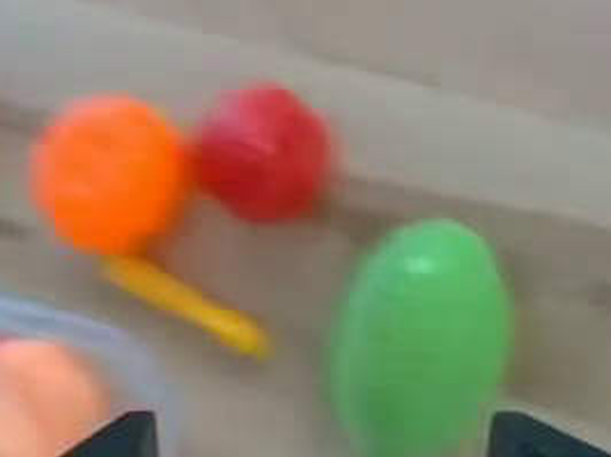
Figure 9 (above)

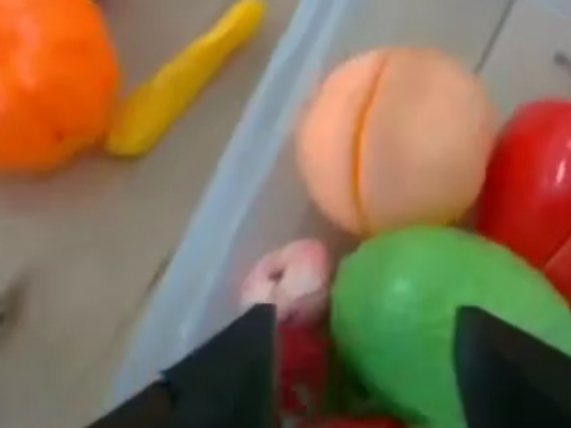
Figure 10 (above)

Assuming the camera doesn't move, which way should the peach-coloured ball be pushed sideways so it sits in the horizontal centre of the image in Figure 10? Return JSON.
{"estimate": "left"}
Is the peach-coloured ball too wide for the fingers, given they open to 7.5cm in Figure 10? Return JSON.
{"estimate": false}
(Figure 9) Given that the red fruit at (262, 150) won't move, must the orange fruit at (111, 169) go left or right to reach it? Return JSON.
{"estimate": "right"}
